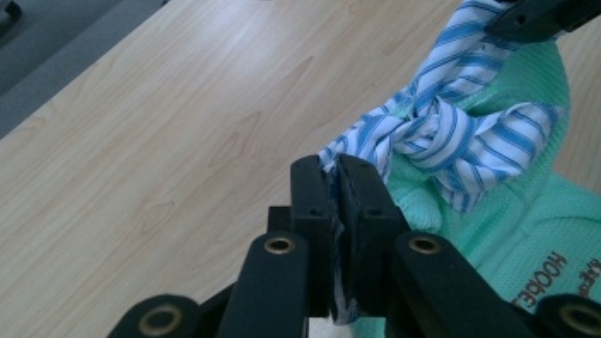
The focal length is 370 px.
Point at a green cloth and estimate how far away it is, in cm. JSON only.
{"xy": [540, 221], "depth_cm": 22.1}
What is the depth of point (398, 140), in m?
0.109
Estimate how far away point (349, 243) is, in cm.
8.3
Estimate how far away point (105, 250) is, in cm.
26.6
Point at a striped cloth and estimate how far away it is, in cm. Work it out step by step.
Pixel: (470, 151)
Edges: (410, 82), (509, 176)
Span in the image = √((509 - 410)² + (176 - 82)²) = 137 px
Real span ≈ 4.4 cm
Depth = focal length · real span / span in the image = 370 · 4.4 / 137 = 11.9 cm
